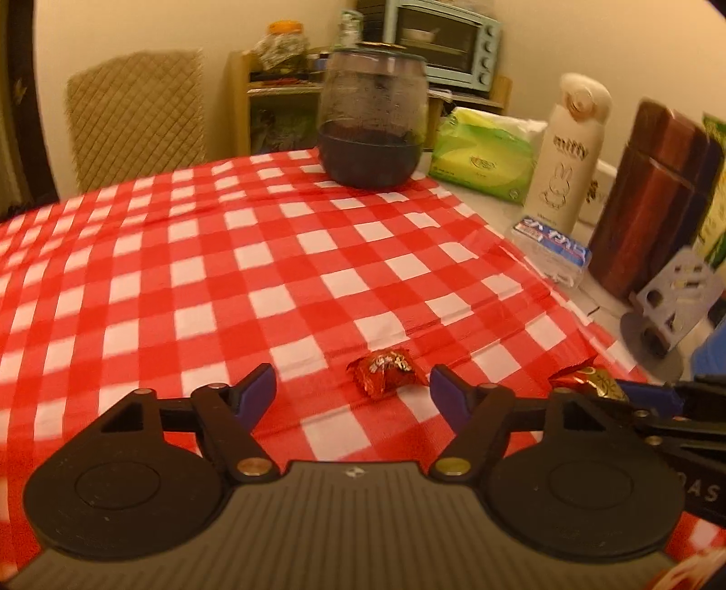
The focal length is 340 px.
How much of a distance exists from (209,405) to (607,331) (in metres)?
0.300

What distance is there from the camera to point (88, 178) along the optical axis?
74.0cm

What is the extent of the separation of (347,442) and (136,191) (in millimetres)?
394

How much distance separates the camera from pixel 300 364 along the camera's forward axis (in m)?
0.189

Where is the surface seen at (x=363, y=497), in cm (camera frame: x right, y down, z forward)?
(0.2, 3.8, 5.2)

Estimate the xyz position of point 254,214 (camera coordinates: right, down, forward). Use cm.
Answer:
(-9.6, -7.0, 31.5)

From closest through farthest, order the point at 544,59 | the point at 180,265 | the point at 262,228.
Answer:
the point at 180,265 → the point at 262,228 → the point at 544,59

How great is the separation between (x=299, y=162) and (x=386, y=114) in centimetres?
15.7

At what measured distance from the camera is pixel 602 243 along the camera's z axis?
0.922ft

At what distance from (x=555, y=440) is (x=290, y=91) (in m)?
0.906

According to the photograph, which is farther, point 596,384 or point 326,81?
point 326,81

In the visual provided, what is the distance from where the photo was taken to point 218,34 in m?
0.836

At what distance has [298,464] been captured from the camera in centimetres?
6.1

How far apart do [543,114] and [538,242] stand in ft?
3.068

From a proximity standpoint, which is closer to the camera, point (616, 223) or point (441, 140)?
point (616, 223)

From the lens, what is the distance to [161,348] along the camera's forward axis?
0.186m

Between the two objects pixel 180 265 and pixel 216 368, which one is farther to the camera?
pixel 180 265

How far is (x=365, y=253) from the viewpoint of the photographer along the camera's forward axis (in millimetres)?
280

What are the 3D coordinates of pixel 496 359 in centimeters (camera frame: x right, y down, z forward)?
(9.3, 4.7, 20.2)

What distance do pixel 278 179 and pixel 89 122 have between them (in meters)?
0.794

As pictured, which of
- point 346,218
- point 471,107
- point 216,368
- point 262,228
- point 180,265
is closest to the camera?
point 216,368

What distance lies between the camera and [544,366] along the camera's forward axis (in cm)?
19.9

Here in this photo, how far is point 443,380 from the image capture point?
12.8cm
